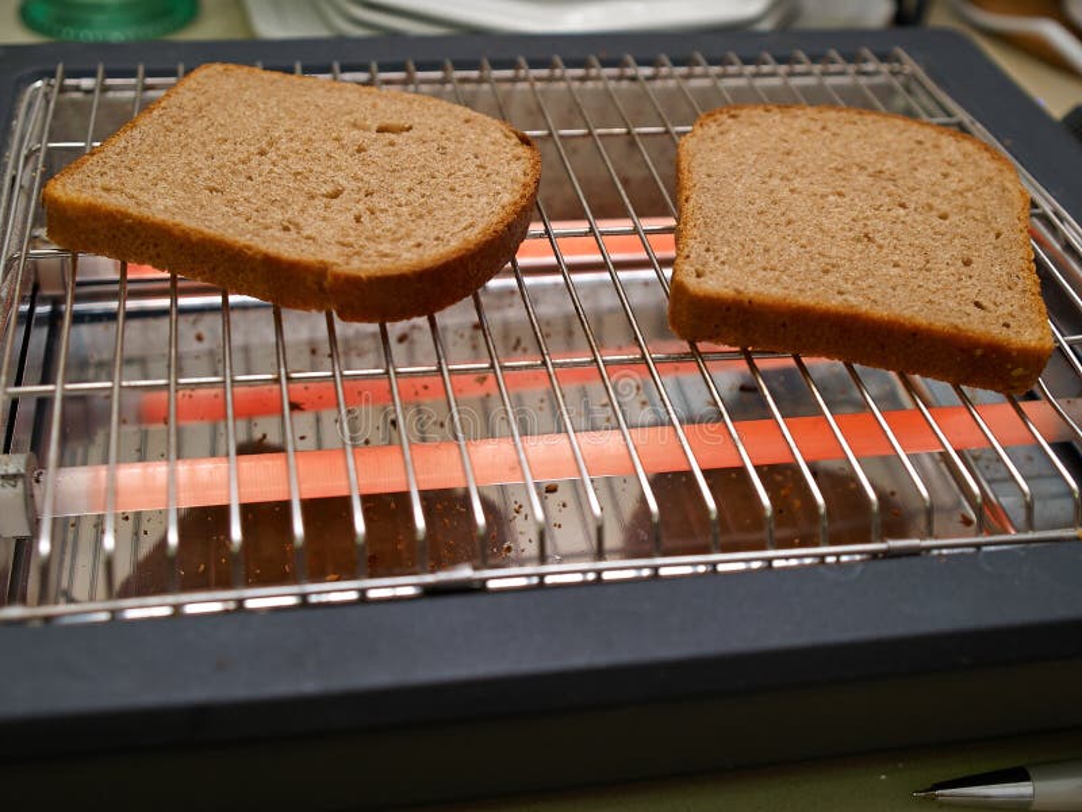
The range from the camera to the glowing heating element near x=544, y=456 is 0.384m.
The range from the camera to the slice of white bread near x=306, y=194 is 0.405m.
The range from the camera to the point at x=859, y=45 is 0.503m.
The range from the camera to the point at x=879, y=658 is 0.319m.
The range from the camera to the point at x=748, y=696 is 0.318m.
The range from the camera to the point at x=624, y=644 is 0.313m.
